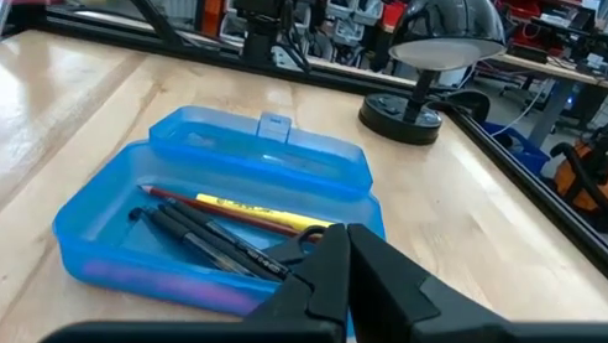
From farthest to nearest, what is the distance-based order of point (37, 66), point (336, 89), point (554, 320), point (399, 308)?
point (336, 89) → point (37, 66) → point (554, 320) → point (399, 308)

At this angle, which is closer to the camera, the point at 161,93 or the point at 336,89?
the point at 161,93

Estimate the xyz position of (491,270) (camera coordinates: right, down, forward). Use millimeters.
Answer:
(170, 90, 363)

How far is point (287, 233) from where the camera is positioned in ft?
1.07

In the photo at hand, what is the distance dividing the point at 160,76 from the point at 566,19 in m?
3.96

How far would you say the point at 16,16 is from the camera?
23.35 inches

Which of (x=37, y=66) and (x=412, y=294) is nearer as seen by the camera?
(x=412, y=294)

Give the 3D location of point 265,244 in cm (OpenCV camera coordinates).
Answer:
(-3.0, 5.6, 31.3)

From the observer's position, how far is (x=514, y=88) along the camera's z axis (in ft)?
12.09

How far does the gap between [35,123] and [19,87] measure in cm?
9.0

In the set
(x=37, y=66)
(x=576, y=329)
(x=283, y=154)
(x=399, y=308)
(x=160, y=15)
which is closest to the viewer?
(x=576, y=329)

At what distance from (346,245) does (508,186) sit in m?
0.51

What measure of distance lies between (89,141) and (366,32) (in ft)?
6.24

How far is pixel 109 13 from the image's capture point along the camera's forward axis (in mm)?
691

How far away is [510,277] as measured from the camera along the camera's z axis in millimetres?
358

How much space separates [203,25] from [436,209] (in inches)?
85.38

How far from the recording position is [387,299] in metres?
0.07

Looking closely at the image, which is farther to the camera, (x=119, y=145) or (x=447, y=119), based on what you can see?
(x=447, y=119)

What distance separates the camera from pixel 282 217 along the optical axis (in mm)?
328

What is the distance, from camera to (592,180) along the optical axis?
7.452ft

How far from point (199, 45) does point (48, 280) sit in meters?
0.50

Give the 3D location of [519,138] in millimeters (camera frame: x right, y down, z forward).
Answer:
(1474, -228, 2724)

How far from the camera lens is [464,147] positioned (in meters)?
0.61
